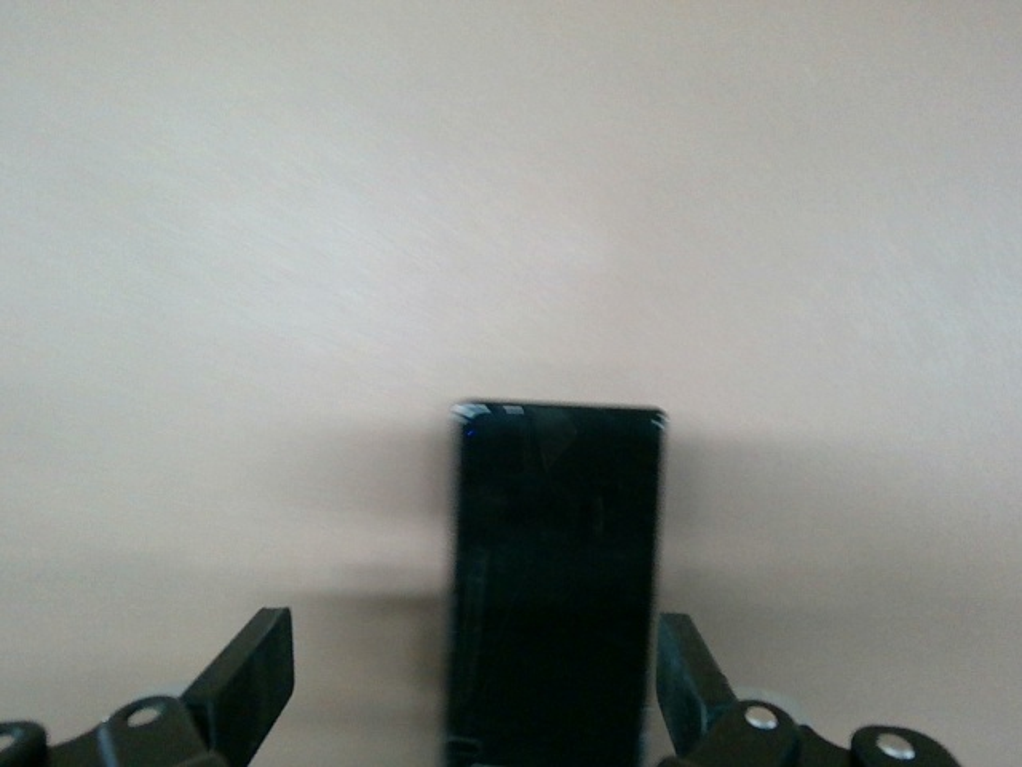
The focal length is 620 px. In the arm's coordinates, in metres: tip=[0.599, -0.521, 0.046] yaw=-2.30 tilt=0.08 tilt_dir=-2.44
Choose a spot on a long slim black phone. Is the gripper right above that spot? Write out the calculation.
Long slim black phone: pixel (554, 585)
Spot straight below the gripper: (476, 614)
Offset right in the picture: about 0.022 m
Offset up in the picture: about 0.007 m
Picture right, in the arm's axes = (cos(yaw), sin(yaw)) = (cos(-2.30), sin(-2.30)) = (-0.666, -0.746)
Picture up, in the arm's axes = (-sin(yaw), cos(yaw)) = (0.746, -0.666)
Move = offset right * picture right + offset up * picture up = 0.022 * (-0.666, -0.746) + 0.007 * (0.746, -0.666) = (-0.009, -0.021) m
Goal = tip + move = (0.599, -0.521) + (-0.009, -0.021) = (0.590, -0.542) m
Length of the move = sqrt((-0.009)^2 + (-0.021)^2) = 0.023 m
Lined up (within 0.02 m)? 0.023 >= 0.02, so no
